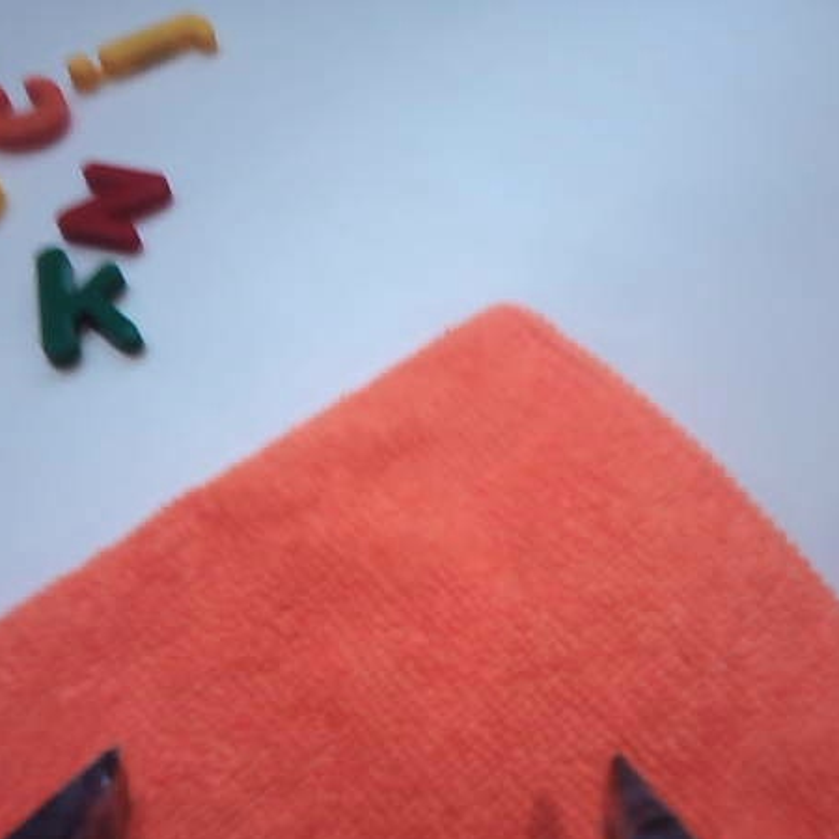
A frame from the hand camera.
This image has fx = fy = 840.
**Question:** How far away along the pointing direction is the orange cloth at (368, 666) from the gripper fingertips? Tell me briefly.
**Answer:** Roughly 1.5 in.

